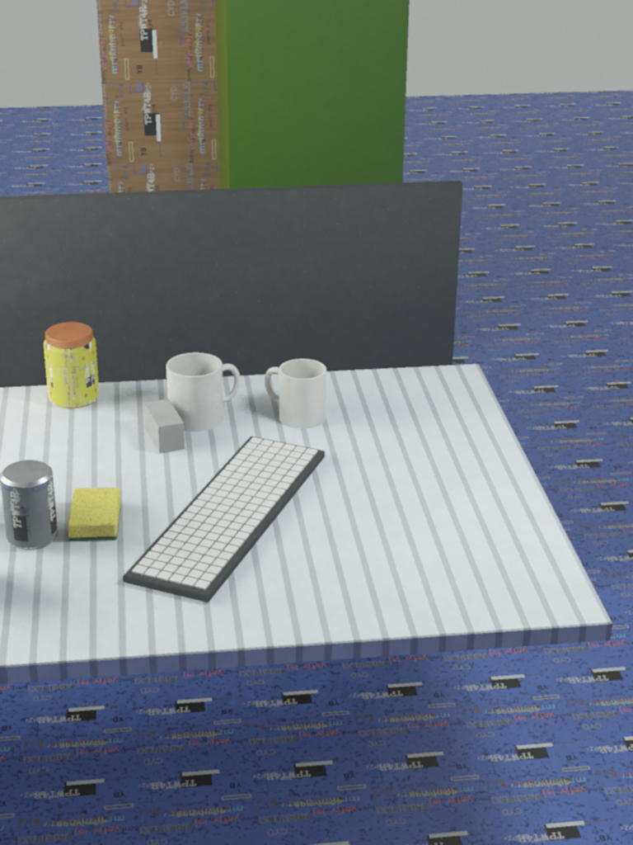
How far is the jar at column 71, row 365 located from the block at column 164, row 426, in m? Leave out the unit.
0.22
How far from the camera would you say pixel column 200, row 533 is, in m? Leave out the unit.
2.13
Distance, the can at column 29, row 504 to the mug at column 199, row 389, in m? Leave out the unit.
0.42
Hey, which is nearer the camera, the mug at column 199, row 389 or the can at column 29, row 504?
can
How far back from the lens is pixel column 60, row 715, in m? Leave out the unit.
2.90
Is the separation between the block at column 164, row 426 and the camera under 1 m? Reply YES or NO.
NO
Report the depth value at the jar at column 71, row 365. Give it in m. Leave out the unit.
2.45
